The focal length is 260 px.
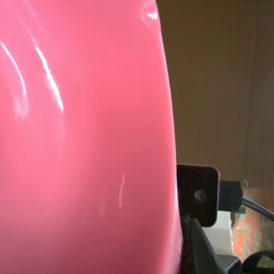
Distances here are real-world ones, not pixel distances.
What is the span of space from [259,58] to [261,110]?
0.538 ft

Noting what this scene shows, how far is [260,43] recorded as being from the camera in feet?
2.443

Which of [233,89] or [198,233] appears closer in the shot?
[198,233]

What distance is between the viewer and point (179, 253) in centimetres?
6.9

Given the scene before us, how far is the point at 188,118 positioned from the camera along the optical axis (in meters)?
0.802

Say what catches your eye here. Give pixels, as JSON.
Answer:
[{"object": "pink scoop", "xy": [40, 136]}]

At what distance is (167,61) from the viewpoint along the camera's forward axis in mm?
775

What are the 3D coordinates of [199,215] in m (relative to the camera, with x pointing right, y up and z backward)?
(0.042, -0.054, -0.173)

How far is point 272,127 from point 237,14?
0.371m

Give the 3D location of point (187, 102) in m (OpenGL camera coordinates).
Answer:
(0.156, 0.106, -0.794)

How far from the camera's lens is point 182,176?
0.178 metres

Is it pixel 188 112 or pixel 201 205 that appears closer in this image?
pixel 201 205

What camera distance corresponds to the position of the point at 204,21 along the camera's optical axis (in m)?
0.744

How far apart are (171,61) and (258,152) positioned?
41.3 cm

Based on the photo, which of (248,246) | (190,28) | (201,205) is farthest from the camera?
(248,246)

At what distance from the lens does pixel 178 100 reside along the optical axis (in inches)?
31.25

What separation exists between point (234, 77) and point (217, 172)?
681mm

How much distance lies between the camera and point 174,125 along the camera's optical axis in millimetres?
808
